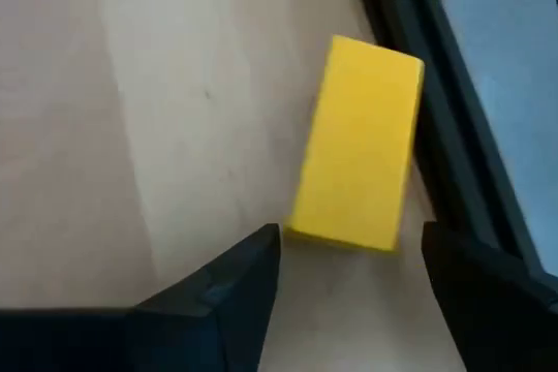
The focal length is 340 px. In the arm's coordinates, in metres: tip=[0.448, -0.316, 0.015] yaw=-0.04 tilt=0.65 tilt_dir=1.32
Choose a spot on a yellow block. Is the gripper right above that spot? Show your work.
Yellow block: pixel (358, 146)
Where the gripper would land: (347, 240)
Error right in the picture ≈ -0.002 m
Error up in the picture ≈ 0.023 m
Picture right, in the arm's axes = (cos(yaw), sin(yaw)) = (cos(-0.04), sin(-0.04)) = (0.999, -0.040)
Picture up, in the arm's axes = (-sin(yaw), cos(yaw)) = (0.040, 0.999)
Move = error right * picture right + error up * picture up = -0.002 * (0.999, -0.040) + 0.023 * (0.040, 0.999) = (-0.001, 0.023) m
Target = tip + move = (0.448, -0.316) + (-0.001, 0.023) = (0.447, -0.293) m
Distance to move = sqrt((-0.001)^2 + 0.023^2) = 0.023 m
Lined up (within 0.02 m)? 0.023 >= 0.02, so no
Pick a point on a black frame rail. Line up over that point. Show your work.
Black frame rail: pixel (451, 155)
Where the gripper would land: (347, 240)
Error right in the picture ≈ 0.036 m
Error up in the picture ≈ 0.028 m
Picture right, in the arm's axes = (cos(yaw), sin(yaw)) = (cos(-0.04), sin(-0.04)) = (0.999, -0.040)
Picture up, in the arm's axes = (-sin(yaw), cos(yaw)) = (0.040, 0.999)
Move = error right * picture right + error up * picture up = 0.036 * (0.999, -0.040) + 0.028 * (0.040, 0.999) = (0.037, 0.027) m
Target = tip + move = (0.448, -0.316) + (0.037, 0.027) = (0.485, -0.289) m
Distance to move = sqrt(0.037^2 + 0.027^2) = 0.046 m
Already lined up (within 0.02 m)? 0.046 >= 0.02, so no
